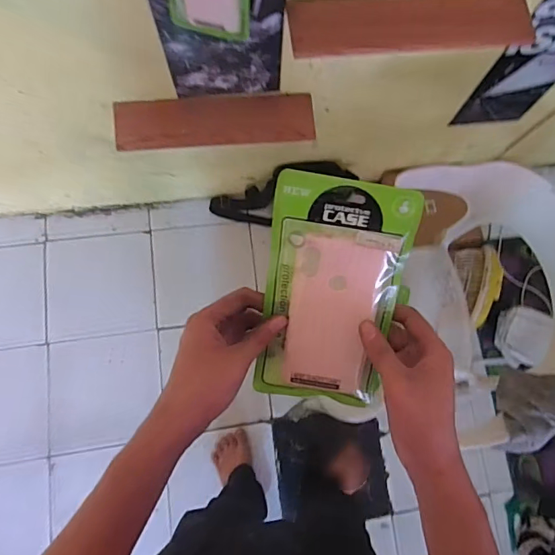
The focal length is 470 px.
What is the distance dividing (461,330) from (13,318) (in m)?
1.197

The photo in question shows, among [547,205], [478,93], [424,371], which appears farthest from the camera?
[478,93]

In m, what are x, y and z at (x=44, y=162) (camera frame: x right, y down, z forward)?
(-0.559, -0.281, 1.170)

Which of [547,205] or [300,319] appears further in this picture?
[547,205]

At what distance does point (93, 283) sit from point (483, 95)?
1155 mm

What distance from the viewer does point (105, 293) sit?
1.411m

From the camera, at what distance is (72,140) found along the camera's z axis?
3.466 feet

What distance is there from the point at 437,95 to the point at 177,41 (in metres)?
0.621

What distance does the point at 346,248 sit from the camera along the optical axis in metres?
0.371

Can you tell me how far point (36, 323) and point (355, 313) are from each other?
1235 millimetres

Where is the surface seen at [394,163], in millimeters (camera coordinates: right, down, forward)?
(344, -333, 1338)

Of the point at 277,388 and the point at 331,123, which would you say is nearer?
the point at 277,388

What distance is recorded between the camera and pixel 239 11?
2.047 ft

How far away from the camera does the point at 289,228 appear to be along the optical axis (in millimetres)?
374

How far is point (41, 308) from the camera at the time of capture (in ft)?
4.565

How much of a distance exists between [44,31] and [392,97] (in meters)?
0.730

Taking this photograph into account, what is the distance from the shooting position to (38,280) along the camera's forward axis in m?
1.401

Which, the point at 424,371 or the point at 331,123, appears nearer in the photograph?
the point at 424,371

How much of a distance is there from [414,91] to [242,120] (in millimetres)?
421

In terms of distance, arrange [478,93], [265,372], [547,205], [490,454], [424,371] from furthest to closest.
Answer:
[490,454] → [478,93] → [547,205] → [265,372] → [424,371]

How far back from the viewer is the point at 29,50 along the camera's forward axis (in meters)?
0.783

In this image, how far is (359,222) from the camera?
14.34 inches

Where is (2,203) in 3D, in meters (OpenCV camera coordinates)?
(-0.763, -0.211, 1.368)
